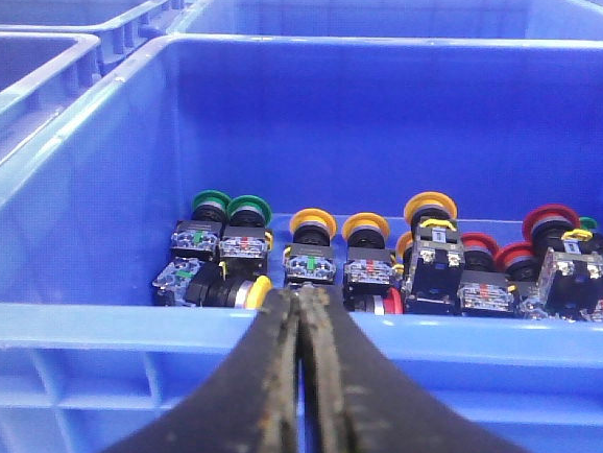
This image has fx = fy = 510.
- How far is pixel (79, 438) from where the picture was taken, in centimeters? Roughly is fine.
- Estimated at 16 centimeters.
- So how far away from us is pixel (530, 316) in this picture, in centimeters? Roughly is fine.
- About 34 centimeters from the camera.
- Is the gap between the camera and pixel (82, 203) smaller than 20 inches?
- Yes
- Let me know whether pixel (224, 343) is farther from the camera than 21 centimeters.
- No
